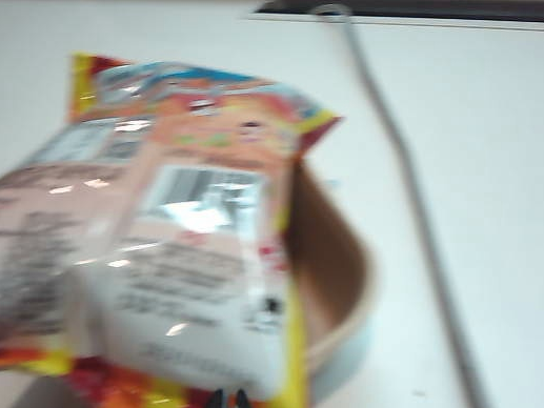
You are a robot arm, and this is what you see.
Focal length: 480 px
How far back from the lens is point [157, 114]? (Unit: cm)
18.4 cm
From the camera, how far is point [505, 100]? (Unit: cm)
35.0 cm
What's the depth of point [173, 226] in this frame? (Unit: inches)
5.5 in
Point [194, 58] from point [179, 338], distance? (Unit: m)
0.408 m
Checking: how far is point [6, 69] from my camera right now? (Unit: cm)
53.6 cm
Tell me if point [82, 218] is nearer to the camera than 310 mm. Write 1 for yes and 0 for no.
1
